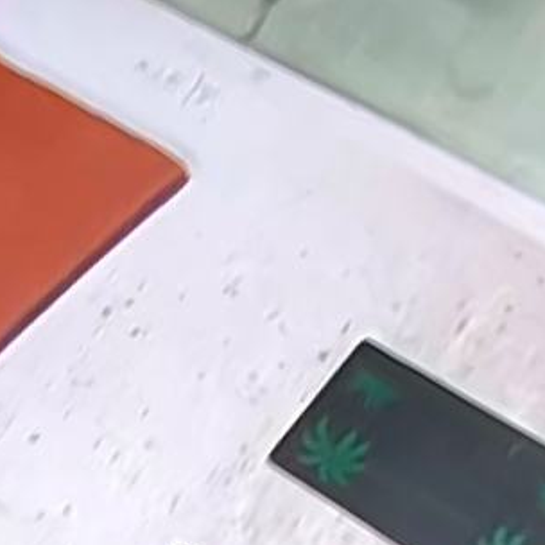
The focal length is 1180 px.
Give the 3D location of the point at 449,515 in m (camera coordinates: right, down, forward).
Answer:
(0.048, 0.066, 0.317)

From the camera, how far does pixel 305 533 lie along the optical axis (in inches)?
12.47

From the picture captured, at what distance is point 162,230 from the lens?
380 millimetres

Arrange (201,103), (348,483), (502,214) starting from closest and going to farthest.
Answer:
1. (348,483)
2. (502,214)
3. (201,103)

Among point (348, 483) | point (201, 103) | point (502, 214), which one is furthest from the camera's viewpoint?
point (201, 103)

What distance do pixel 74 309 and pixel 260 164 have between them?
0.260ft

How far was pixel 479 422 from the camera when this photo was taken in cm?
33.2

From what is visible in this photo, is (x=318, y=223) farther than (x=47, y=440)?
Yes

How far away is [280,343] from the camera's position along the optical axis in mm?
353

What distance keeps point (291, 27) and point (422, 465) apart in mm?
186

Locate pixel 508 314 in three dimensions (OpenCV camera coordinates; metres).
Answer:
(0.071, 0.013, 0.352)

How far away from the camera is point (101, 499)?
32.8 centimetres

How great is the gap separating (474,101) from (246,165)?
82 mm

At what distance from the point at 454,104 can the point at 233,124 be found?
76mm

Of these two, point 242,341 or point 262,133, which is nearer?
point 242,341

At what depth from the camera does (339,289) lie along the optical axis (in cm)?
36.3

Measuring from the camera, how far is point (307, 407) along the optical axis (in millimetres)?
338

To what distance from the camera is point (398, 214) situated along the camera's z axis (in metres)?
0.38

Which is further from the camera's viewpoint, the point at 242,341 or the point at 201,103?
the point at 201,103

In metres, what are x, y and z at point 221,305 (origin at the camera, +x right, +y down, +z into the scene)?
(-0.016, 0.010, 0.363)

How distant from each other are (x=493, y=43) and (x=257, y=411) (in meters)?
0.17

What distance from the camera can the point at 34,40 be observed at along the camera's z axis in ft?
1.42

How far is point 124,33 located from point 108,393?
148 mm
